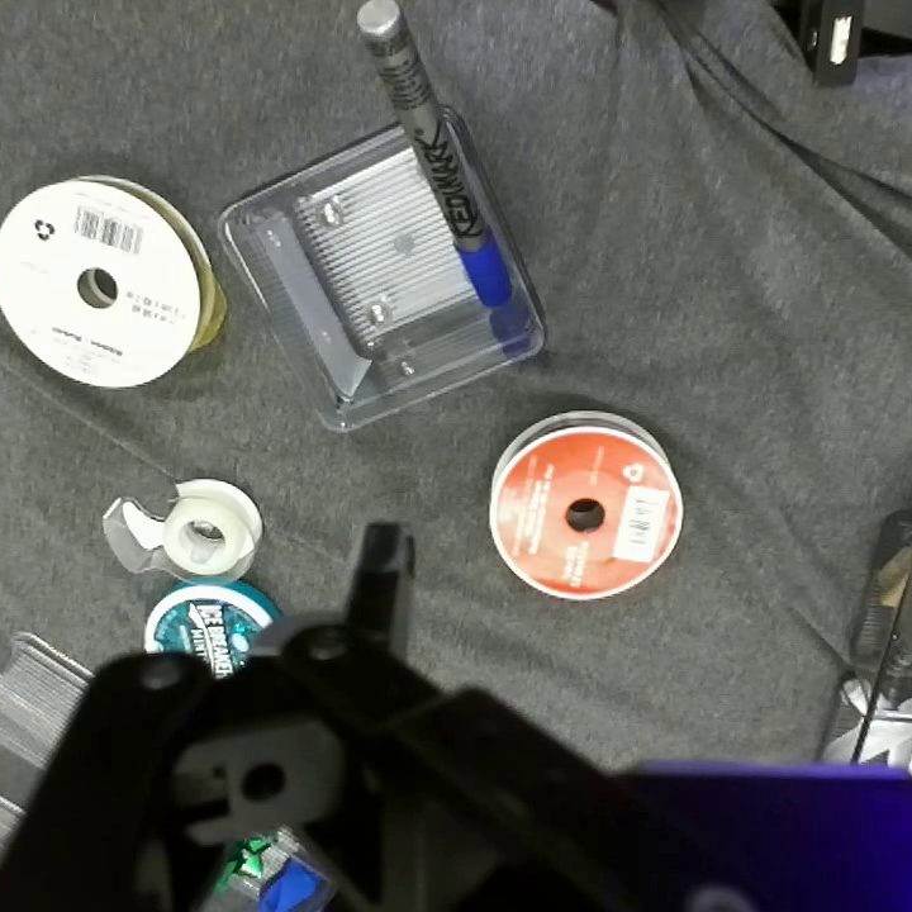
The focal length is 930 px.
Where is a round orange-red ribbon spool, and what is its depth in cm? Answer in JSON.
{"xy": [546, 514], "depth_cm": 49.8}
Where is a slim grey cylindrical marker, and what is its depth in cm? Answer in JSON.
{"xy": [435, 155], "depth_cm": 33.4}
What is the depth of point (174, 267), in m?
0.443
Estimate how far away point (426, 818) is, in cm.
9.3
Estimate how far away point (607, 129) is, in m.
0.439
